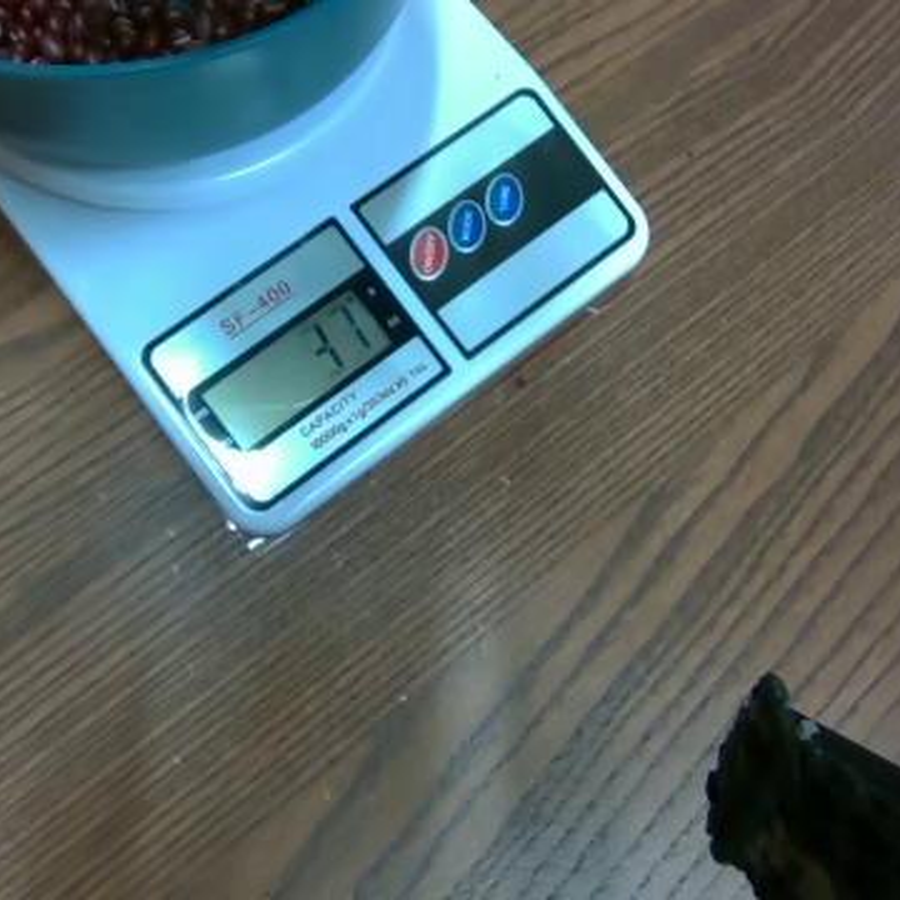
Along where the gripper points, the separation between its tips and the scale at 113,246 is 15.7 centimetres.
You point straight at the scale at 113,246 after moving 6.6 centimetres to the left and 2.4 centimetres up.
